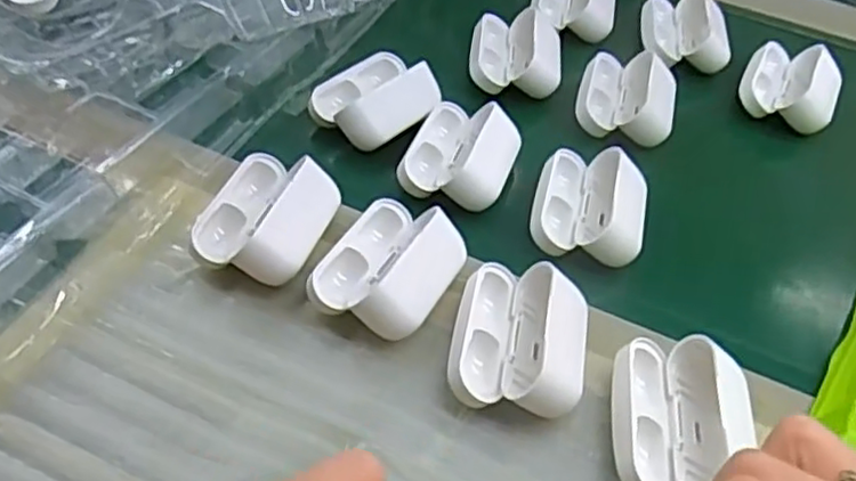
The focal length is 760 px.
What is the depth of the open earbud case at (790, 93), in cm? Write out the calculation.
Edge pixels: (738, 87), (841, 87)
Real size ≈ 6.2 cm
Apparent size = 841 − 738 = 103 px
Depth = focal length × real size ÷ apparent size = 760 × 6.2 ÷ 103 = 45.7 cm
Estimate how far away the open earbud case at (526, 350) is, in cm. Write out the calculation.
Edge pixels: (543, 261), (543, 417)
Real size ≈ 6.4 cm
Apparent size = 417 − 261 = 156 px
Depth = focal length × real size ÷ apparent size = 760 × 6.4 ÷ 156 = 31.2 cm
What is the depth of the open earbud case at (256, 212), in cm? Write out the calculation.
Edge pixels: (307, 156), (237, 268)
Real size ≈ 6.1 cm
Apparent size = √((307 − 237)² + (268 − 156)²) = 132 px
Depth = focal length × real size ÷ apparent size = 760 × 6.1 ÷ 132 = 35.1 cm
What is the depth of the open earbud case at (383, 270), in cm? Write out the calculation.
Edge pixels: (438, 206), (358, 319)
Real size ≈ 6.1 cm
Apparent size = √((438 − 358)² + (319 − 206)²) = 138 px
Depth = focal length × real size ÷ apparent size = 760 × 6.1 ÷ 138 = 33.6 cm
